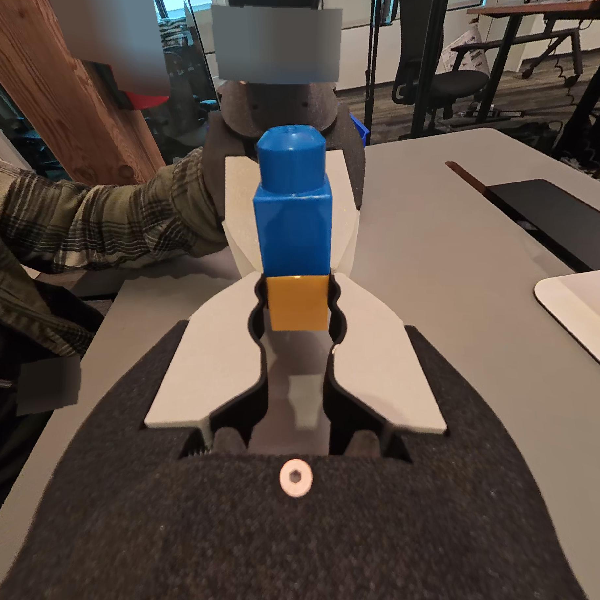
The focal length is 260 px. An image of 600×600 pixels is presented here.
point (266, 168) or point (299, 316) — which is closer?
point (266, 168)

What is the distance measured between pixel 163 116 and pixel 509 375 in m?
2.553

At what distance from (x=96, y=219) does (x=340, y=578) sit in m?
0.403

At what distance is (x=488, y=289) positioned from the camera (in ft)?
0.998

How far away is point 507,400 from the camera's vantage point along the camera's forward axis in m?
0.225

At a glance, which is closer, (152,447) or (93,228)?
(152,447)

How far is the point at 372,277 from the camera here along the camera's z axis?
1.118 ft

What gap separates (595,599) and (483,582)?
0.217 m

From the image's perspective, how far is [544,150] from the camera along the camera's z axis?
70.37 inches

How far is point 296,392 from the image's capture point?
0.251 meters

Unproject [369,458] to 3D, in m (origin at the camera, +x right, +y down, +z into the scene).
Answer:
(0.014, 0.031, 0.053)

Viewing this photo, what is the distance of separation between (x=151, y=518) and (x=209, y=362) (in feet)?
0.124

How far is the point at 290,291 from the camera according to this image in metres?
0.130

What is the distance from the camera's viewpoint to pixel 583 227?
0.355 metres

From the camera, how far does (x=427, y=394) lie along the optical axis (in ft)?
0.231

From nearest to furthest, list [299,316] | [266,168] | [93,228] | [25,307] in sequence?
[266,168]
[299,316]
[25,307]
[93,228]

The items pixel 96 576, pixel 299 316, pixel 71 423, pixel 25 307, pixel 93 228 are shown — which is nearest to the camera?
pixel 96 576

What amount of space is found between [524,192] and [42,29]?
0.887 m

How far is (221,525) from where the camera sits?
44mm

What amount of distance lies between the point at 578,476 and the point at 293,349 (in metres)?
0.232

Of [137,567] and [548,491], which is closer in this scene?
[137,567]

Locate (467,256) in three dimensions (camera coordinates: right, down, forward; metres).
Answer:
(0.218, -0.058, 0.345)

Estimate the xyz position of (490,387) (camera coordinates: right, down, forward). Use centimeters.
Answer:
(16.6, 7.6, 23.3)
